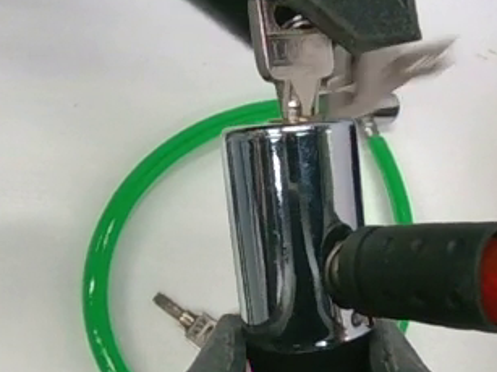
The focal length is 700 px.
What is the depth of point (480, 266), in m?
0.10
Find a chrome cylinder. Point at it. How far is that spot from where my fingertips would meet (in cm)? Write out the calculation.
Where the fingertips would meet: pixel (314, 328), depth ≈ 15.0 cm
Chrome cylinder: pixel (293, 191), depth ≈ 11.9 cm
Forward = object depth - fingertip depth = 11.9 - 15.0 = -3.1 cm
Right of the fingertips ≈ -0.3 cm
Down from the fingertips ≈ -2.7 cm
Total distance = √(forward² + right² + down²) = √((-3.1)² + (-0.3)² + (-2.7)²) = 4.1 cm
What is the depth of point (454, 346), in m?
0.47
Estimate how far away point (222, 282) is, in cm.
39.8
